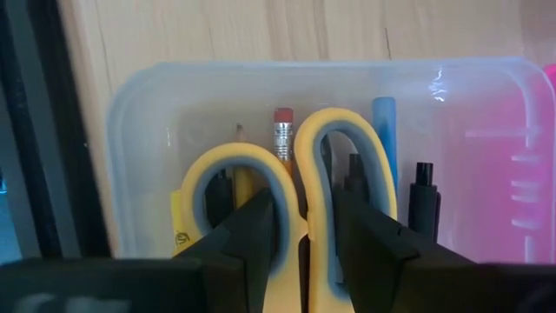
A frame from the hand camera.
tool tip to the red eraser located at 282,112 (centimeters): 3.7
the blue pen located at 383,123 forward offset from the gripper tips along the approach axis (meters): 0.018
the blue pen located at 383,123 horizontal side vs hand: right
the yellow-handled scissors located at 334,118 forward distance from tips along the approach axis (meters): 0.007
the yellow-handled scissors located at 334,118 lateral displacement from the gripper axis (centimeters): right by 1.1
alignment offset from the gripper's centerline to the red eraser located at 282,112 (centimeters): left by 0.8, up by 3.3
